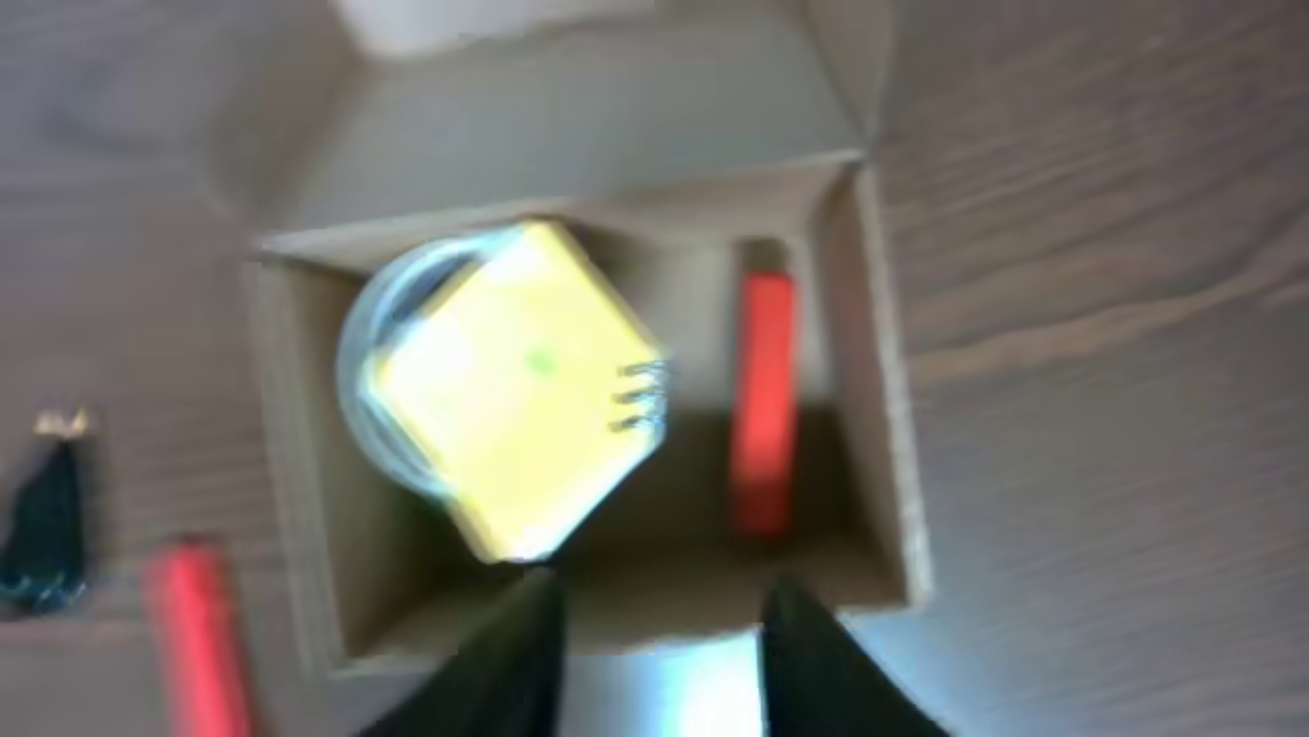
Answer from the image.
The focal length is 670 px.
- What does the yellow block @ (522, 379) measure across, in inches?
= 3.2
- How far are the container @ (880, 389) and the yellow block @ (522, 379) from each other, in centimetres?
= 11.5
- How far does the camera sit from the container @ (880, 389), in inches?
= 8.4
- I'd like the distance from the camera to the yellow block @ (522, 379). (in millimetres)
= 212
